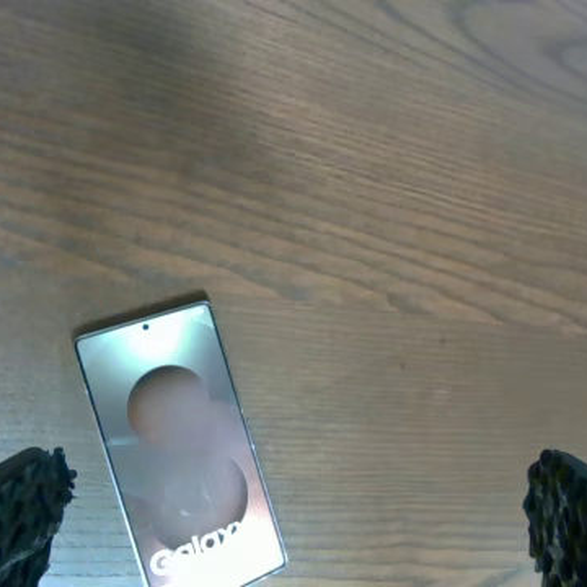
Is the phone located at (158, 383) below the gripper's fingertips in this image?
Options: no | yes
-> no
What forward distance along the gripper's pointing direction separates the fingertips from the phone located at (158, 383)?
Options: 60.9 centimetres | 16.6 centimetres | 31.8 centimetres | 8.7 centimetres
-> 16.6 centimetres
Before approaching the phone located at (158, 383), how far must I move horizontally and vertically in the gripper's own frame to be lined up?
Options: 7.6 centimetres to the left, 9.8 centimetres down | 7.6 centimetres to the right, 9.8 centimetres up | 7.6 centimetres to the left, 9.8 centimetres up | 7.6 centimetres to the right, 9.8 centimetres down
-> 7.6 centimetres to the left, 9.8 centimetres down
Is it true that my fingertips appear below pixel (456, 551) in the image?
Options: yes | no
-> no
